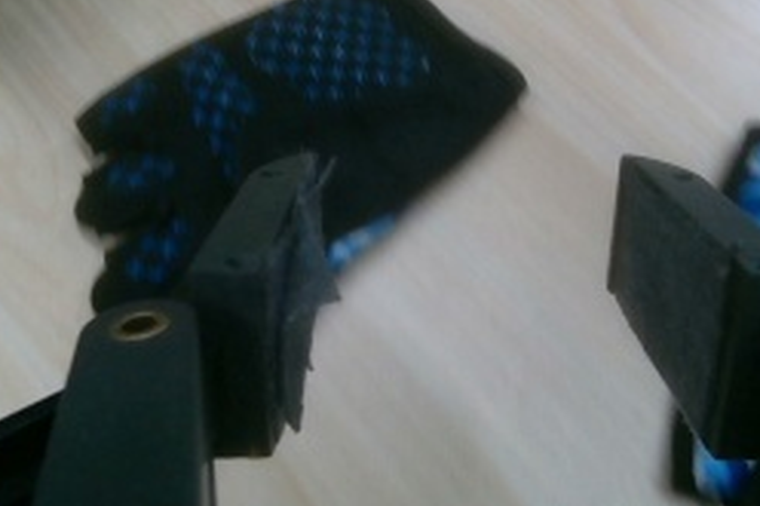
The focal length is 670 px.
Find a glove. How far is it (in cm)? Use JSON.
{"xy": [347, 78], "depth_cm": 19.7}
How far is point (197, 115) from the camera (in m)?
0.186
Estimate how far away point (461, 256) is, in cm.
18.0
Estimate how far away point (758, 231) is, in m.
0.076
